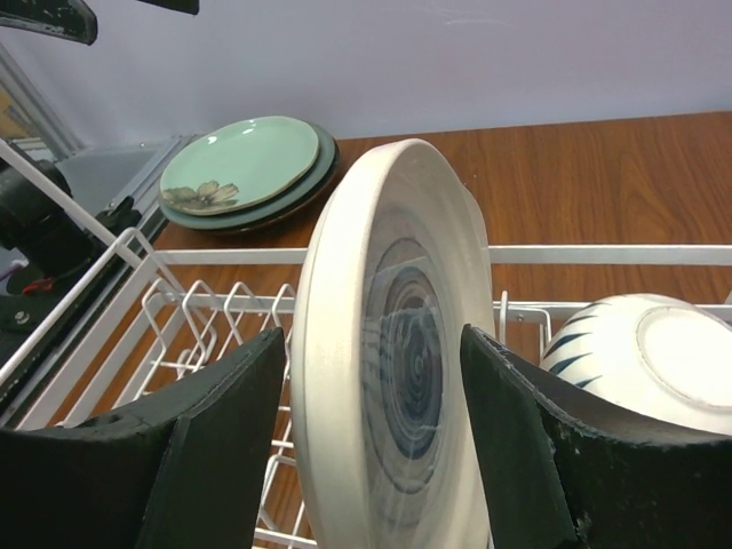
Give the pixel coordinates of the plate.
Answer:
(389, 389)

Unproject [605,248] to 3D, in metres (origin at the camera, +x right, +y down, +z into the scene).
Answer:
(0.130, -0.018, 0.253)

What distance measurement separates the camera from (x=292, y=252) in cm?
31.1

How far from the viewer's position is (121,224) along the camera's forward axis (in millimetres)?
572

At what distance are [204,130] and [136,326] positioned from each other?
0.466m

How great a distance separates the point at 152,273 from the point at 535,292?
12.24 inches

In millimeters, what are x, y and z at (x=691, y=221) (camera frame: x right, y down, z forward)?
(281, -53, 395)

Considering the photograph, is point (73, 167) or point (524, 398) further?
point (73, 167)

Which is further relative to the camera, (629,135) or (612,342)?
(629,135)

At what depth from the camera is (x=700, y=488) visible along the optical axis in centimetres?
4.4

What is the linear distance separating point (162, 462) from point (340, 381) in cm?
4.6

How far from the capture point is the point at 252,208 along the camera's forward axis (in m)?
0.484

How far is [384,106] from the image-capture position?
61.4 centimetres

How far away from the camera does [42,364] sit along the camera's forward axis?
44.8cm

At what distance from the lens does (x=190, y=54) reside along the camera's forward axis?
2.048 ft

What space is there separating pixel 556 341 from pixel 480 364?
14.3cm

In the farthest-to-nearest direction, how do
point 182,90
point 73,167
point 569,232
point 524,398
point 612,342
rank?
point 73,167 > point 182,90 > point 569,232 > point 612,342 > point 524,398

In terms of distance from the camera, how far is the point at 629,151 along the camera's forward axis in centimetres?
47.7
